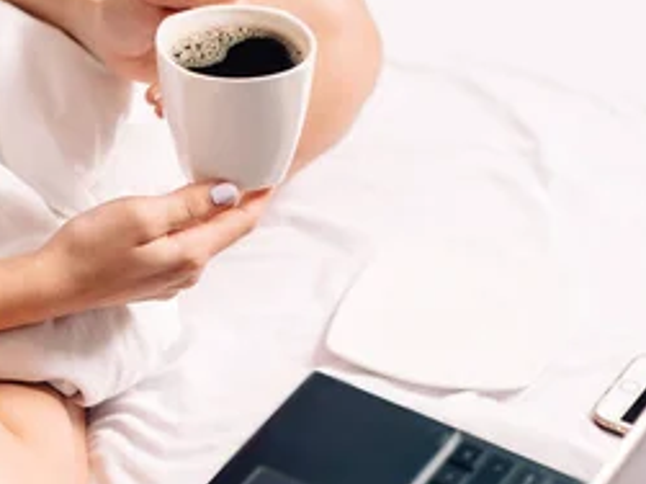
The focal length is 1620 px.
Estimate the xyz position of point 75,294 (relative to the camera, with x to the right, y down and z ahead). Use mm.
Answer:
(-157, 33, 1024)

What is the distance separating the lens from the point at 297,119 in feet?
3.21

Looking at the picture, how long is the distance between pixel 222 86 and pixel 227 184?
0.36ft

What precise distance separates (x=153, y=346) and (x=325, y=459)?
166 millimetres

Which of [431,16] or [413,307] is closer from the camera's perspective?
[413,307]

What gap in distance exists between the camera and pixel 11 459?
97 centimetres

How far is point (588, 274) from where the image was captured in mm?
1255

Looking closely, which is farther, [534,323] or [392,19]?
[392,19]

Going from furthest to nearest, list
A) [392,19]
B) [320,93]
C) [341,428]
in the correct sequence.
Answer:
[392,19], [320,93], [341,428]

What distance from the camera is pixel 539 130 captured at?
1396mm

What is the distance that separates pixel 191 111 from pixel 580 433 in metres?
0.36

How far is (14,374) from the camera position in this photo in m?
1.05

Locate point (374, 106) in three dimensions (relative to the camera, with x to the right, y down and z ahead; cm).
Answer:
(4, -12, 143)

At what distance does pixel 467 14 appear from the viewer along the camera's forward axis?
5.09 ft

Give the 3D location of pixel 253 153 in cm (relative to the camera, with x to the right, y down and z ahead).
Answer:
(-4, -5, 98)

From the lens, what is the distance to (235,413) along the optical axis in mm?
1117

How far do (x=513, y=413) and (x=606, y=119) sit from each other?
0.40 metres

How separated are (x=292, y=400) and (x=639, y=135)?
48 cm

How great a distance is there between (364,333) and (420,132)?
0.28m

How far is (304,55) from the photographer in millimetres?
963

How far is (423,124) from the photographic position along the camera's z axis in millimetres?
1414

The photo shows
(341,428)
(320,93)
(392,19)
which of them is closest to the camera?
(341,428)

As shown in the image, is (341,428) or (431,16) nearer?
(341,428)
